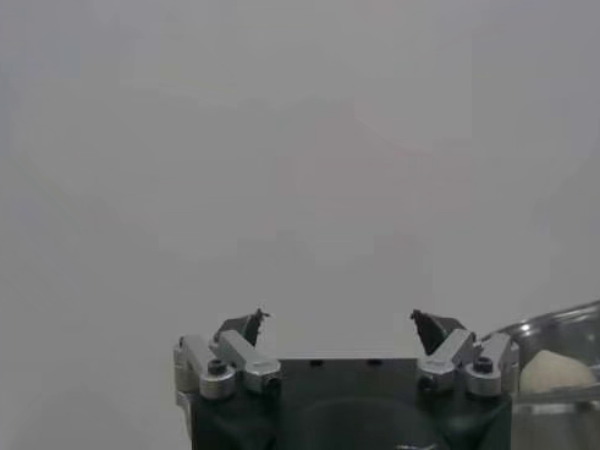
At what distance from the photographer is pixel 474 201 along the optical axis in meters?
0.56

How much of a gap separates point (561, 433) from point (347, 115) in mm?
432

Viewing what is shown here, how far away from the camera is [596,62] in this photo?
558mm

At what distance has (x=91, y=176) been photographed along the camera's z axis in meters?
0.56

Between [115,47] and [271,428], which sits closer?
[271,428]

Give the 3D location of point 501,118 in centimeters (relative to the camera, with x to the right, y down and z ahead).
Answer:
(28.6, -15.1, 56.0)

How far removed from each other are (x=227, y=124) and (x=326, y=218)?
0.19m

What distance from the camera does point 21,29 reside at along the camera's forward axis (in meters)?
0.54

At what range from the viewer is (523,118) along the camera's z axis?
0.56m

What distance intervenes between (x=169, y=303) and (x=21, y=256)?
8.19 inches

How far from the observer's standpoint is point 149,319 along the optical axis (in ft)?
1.84

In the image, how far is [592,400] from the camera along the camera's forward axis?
0.810ft

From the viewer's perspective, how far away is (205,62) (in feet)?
1.81

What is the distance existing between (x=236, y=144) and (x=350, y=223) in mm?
190

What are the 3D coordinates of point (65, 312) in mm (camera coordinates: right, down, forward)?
(-322, 120, 561)

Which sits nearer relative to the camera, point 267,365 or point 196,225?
point 267,365

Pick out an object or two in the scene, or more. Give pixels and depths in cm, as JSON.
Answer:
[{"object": "bun", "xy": [554, 369], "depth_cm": 41.8}]
